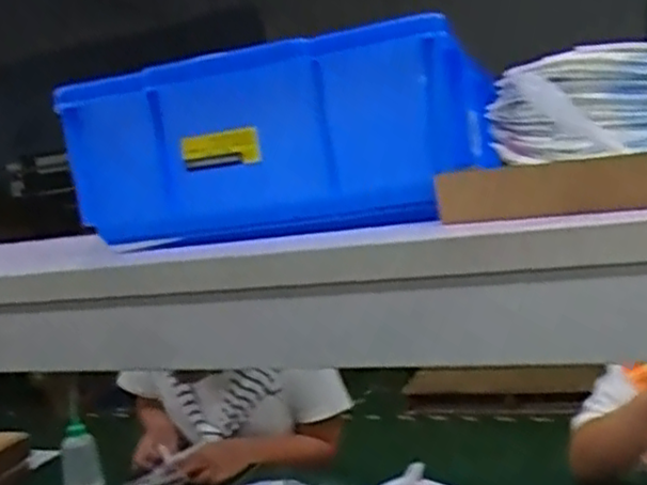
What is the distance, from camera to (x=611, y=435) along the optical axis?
102.3cm

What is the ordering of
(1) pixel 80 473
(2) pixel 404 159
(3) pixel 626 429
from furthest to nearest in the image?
(1) pixel 80 473
(3) pixel 626 429
(2) pixel 404 159

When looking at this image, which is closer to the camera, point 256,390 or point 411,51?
point 411,51

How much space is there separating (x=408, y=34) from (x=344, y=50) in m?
0.035

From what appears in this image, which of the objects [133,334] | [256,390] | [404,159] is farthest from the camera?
[256,390]

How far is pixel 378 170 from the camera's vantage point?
0.436m

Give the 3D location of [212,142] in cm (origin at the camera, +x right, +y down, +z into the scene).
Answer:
(-6.5, -5.8, 44.3)

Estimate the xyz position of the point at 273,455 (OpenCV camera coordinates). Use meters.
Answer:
(-0.093, 0.401, 1.414)

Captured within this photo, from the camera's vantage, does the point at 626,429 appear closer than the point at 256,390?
Yes

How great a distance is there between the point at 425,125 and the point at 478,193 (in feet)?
0.235

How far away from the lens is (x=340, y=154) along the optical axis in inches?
16.92

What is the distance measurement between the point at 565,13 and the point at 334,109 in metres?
0.341

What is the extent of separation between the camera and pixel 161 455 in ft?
4.398

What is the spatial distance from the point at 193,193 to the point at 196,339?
87.6 centimetres

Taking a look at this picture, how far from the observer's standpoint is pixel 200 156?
0.450 metres

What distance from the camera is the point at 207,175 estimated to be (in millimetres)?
463

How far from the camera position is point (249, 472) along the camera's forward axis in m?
1.355

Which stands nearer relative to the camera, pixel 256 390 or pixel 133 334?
pixel 133 334

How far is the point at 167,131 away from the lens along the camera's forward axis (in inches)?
18.03

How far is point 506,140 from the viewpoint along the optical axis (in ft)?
1.387

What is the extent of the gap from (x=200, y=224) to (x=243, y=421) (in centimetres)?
99.1

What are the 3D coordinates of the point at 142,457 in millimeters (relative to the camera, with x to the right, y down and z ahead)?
(-312, 370, 1290)

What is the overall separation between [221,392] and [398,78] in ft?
3.507
